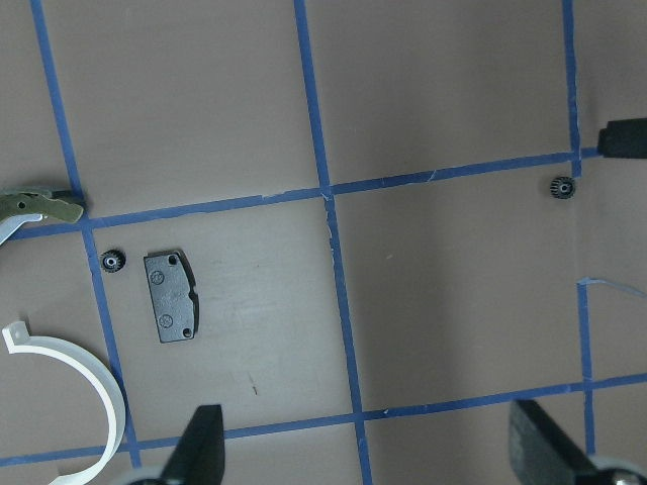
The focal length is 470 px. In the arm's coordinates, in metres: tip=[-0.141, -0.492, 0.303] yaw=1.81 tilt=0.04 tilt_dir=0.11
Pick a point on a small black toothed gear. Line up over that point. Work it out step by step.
Small black toothed gear: at (113, 260)
Where the gripper would land: (340, 256)
Error right in the picture ≈ -0.220 m
Error up in the picture ≈ 0.001 m
Picture right, in the arm's axes = (cos(yaw), sin(yaw)) = (cos(1.81), sin(1.81)) = (-0.237, 0.972)
Picture up, in the arm's axes = (-sin(yaw), cos(yaw)) = (-0.972, -0.237)
Move = error right × picture right + error up × picture up = -0.220 × (-0.237, 0.972) + 0.001 × (-0.972, -0.237) = (0.051, -0.214) m
New position = tip + move = (-0.141, -0.492) + (0.051, -0.214) = (-0.090, -0.706) m
Distance to move = √(0.051² + (-0.214)²) = 0.220 m
Lined up before the move (within 0.02 m)? 0.220 ≥ 0.02, so no
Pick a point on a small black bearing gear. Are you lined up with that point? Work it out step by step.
Small black bearing gear: at (562, 186)
Where the gripper would land: (340, 256)
Error right in the picture ≈ 0.212 m
Error up in the picture ≈ 0.067 m
Picture right, in the arm's axes = (cos(yaw), sin(yaw)) = (cos(1.81), sin(1.81)) = (-0.237, 0.972)
Picture up, in the arm's axes = (-sin(yaw), cos(yaw)) = (-0.972, -0.237)
Move = error right × picture right + error up × picture up = 0.212 × (-0.237, 0.972) + 0.067 × (-0.972, -0.237) = (-0.115, 0.190) m
New position = tip + move = (-0.141, -0.492) + (-0.115, 0.190) = (-0.256, -0.302) m
Distance to move = √((-0.115)² + 0.190²) = 0.222 m
Lined up (within 0.02 m)? 0.222 ≥ 0.02, so no
